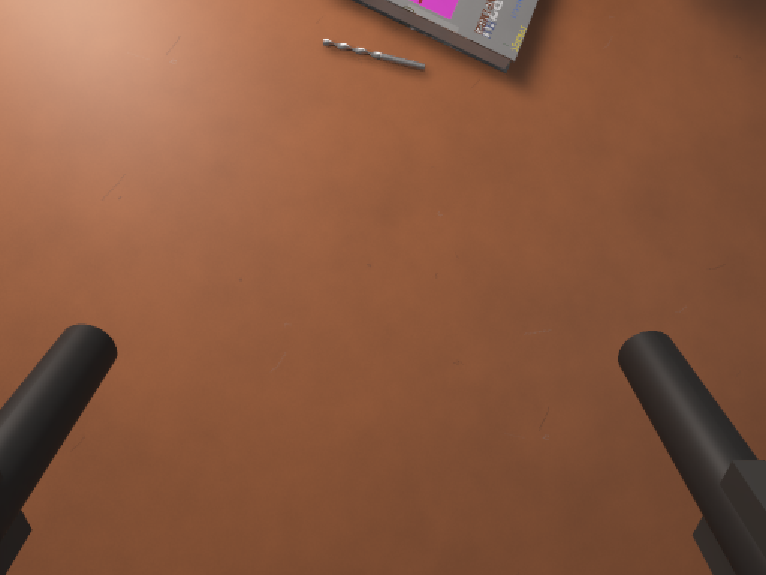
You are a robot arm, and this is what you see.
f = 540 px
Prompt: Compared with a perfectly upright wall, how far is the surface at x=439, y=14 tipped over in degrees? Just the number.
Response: 89

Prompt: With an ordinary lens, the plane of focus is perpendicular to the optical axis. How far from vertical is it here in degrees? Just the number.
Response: 75

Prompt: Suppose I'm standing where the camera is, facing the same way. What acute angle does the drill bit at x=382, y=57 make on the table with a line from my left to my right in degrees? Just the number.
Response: 9

